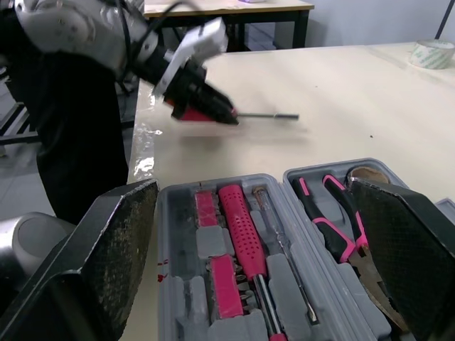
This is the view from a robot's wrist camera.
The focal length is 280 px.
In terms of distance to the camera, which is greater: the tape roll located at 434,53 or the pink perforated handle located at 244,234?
The tape roll

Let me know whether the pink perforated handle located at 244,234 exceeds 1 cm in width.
Yes

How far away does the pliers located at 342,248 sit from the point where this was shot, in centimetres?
22.3 cm

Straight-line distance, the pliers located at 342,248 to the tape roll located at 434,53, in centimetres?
62.0 cm

